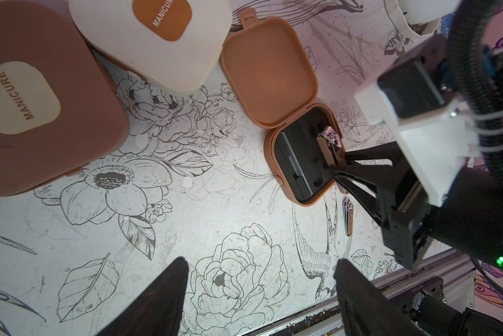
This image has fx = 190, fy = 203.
Question: In this image, how far are the gripper's fingertips from the closed brown case at [49, 96]?
Answer: 18.3 cm

Question: If the end effector wanted to touch the closed cream case at [152, 34], how should it shift along each of its own axes?
Answer: left: 9.4 cm, up: 10.2 cm, forward: 13.1 cm

Question: Before grasping the open tan case at [297, 157], does the gripper need to go left?
Answer: no

Question: With 37 cm more along my pointing direction, would I still be short of the open tan case at [297, 157]?
Answer: no

